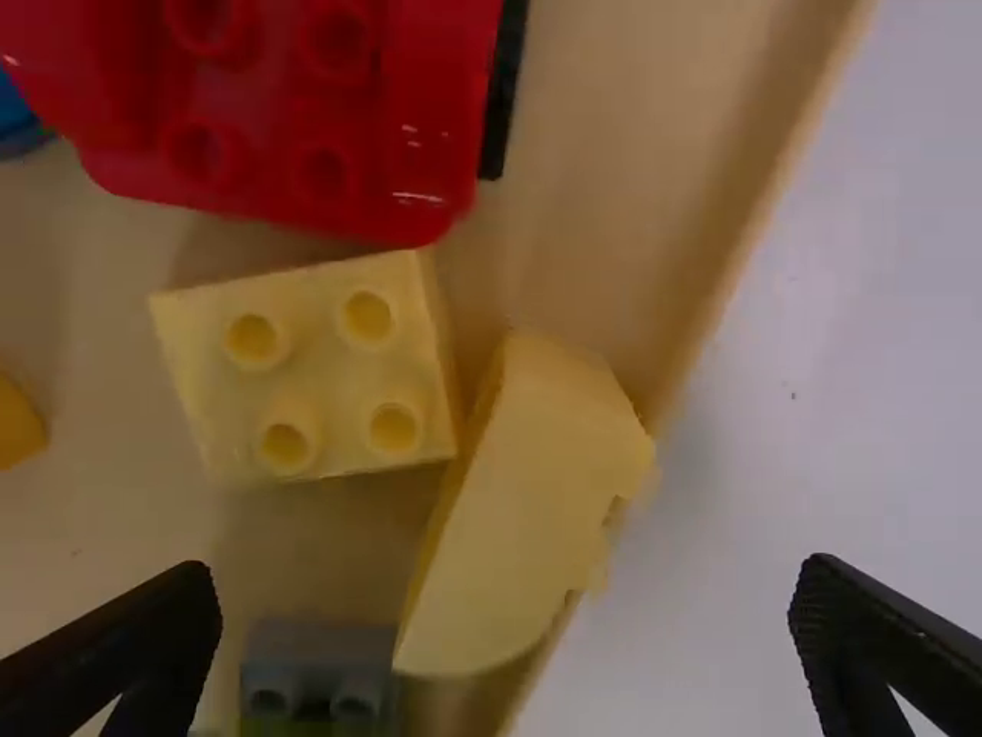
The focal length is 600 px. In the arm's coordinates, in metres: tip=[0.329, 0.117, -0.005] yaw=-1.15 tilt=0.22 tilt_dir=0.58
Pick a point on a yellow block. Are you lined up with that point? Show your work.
Yellow block: pixel (22, 429)
Where the gripper would land: (507, 591)
Gap right in the image ≈ -0.088 m
Gap up in the image ≈ 0.021 m
Image right, in the arm's axes = (cos(yaw), sin(yaw)) = (cos(-1.15), sin(-1.15)) = (0.408, -0.913)
Image up, in the arm's axes = (-sin(yaw), cos(yaw)) = (0.913, 0.408)
Move = gap right · image right + gap up · image up = -0.088 · (0.408, -0.913) + 0.021 · (0.913, 0.408) = (-0.017, 0.089) m
Target = tip + move = (0.329, 0.117) + (-0.017, 0.089) = (0.312, 0.206) m
Distance to move = √((-0.017)² + 0.089²) = 0.091 m
Lined up (within 0.02 m)? 0.091 ≥ 0.02, so no
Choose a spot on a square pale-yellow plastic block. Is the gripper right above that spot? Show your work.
Square pale-yellow plastic block: pixel (312, 372)
Where the gripper would land: (507, 591)
Gap right in the image ≈ -0.028 m
Gap up in the image ≈ 0.036 m
Image right, in the arm's axes = (cos(yaw), sin(yaw)) = (cos(-1.15), sin(-1.15)) = (0.408, -0.913)
Image up, in the arm's axes = (-sin(yaw), cos(yaw)) = (0.913, 0.408)
Move = gap right · image right + gap up · image up = -0.028 · (0.408, -0.913) + 0.036 · (0.913, 0.408) = (0.021, 0.040) m
Target = tip + move = (0.329, 0.117) + (0.021, 0.040) = (0.350, 0.157) m
Distance to move = √(0.021² + 0.040²) = 0.045 m
Lined up (within 0.02 m)? 0.045 ≥ 0.02, so no
